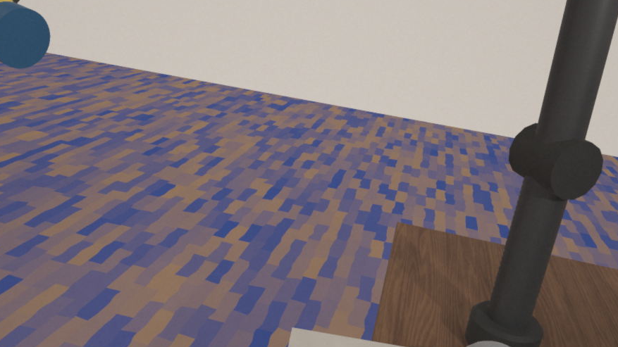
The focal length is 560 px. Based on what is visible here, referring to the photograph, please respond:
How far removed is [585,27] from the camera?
44.2 centimetres

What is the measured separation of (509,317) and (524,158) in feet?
0.498

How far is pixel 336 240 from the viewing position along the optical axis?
2375mm

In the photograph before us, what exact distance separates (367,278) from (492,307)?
1.582m

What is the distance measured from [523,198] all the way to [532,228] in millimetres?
27

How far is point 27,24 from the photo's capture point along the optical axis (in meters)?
0.275

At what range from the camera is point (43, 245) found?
2.003 meters

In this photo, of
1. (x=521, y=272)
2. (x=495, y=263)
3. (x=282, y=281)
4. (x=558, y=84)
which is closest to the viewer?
(x=558, y=84)

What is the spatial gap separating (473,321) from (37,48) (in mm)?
447

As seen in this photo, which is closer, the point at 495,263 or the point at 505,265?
the point at 505,265

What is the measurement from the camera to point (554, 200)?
490 millimetres

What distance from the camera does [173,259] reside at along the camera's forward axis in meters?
2.040

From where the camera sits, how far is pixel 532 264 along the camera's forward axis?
0.511 metres

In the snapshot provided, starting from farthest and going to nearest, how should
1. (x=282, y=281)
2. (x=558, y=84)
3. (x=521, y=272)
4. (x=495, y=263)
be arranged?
(x=282, y=281)
(x=495, y=263)
(x=521, y=272)
(x=558, y=84)

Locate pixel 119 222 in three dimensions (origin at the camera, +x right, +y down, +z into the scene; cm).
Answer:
(-76.0, 19.7, 225.5)

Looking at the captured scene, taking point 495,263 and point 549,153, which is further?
point 495,263

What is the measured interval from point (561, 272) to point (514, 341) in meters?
0.271

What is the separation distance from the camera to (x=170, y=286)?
1871 mm

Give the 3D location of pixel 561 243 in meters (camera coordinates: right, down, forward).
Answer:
(1.202, 0.331, 2.682)

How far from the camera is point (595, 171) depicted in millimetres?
479

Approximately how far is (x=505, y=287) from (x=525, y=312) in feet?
0.100

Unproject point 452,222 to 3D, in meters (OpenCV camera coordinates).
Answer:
(0.696, 0.236, 2.745)
